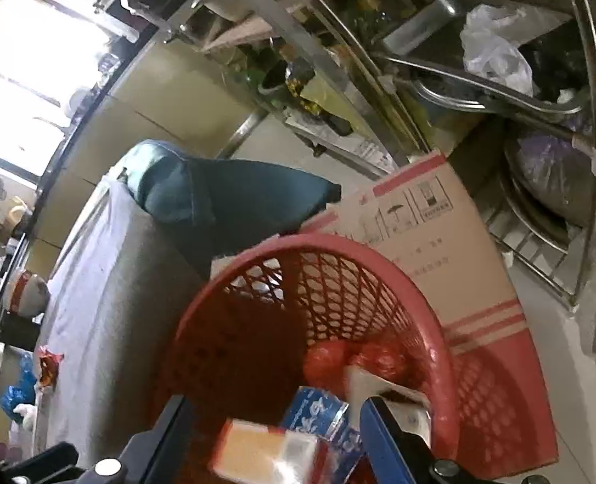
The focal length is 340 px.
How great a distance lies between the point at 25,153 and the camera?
167.2 centimetres

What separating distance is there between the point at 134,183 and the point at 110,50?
5.513 feet

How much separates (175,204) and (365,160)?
526mm

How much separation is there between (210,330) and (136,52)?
1.550 meters

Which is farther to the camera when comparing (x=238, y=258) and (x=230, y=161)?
(x=230, y=161)

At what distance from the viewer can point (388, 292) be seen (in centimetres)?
18.1

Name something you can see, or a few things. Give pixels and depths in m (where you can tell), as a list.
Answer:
- red-and-white medicine box [268, 455]
- cardboard box [438, 233]: 0.306 m
- red mesh basket [444, 399]
- basket among blue-and-white cartons [315, 416]: 0.249 m

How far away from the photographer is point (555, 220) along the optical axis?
42.7 cm

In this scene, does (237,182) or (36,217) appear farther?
(36,217)

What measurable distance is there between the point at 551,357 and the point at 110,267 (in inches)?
27.04

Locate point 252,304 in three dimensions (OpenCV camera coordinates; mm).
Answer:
(-38, 51, 272)

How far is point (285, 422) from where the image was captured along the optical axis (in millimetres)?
261

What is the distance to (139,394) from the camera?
0.228m

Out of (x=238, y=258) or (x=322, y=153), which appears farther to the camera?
(x=322, y=153)

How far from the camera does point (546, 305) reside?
0.509 m

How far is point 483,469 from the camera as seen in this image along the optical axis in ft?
0.591

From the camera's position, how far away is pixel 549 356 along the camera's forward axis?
1.521ft

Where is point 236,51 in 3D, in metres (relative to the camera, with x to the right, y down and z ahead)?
(-0.259, -0.914, 1.388)
